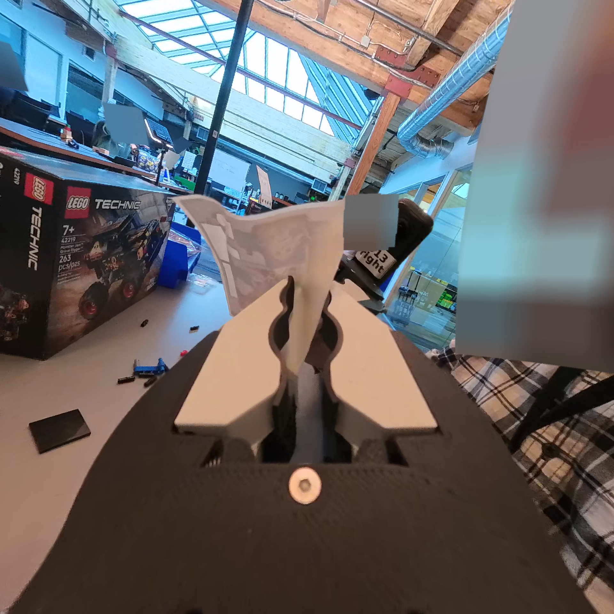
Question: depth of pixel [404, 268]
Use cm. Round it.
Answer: 432cm.

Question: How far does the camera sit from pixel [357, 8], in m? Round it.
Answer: 3.19m.

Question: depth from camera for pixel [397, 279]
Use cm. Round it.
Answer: 433cm.

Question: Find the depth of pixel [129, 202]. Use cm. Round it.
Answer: 32cm.

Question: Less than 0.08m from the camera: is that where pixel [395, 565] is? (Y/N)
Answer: Y.

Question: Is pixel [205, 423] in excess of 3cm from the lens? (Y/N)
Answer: Y.

